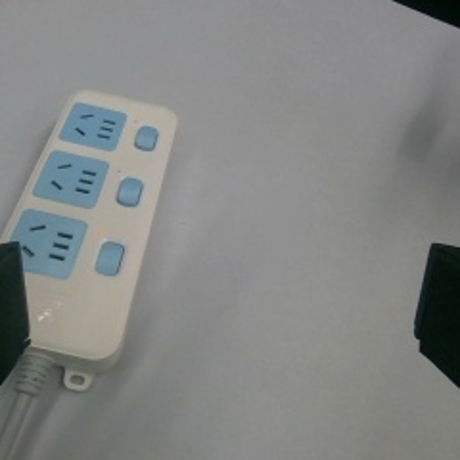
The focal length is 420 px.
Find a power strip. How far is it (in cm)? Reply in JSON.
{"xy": [79, 225], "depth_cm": 21.4}
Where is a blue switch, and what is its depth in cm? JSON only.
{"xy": [110, 255], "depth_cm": 20.8}
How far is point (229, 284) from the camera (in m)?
0.242
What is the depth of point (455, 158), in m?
0.331
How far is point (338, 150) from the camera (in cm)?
31.5
